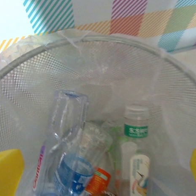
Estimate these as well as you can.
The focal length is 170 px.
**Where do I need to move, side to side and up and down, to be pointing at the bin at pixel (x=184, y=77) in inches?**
3.6 inches right, 0.2 inches up

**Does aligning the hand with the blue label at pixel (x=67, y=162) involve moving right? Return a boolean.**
False

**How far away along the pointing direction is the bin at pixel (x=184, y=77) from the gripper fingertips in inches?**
4.5 inches

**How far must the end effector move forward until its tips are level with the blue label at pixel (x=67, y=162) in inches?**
5.2 inches

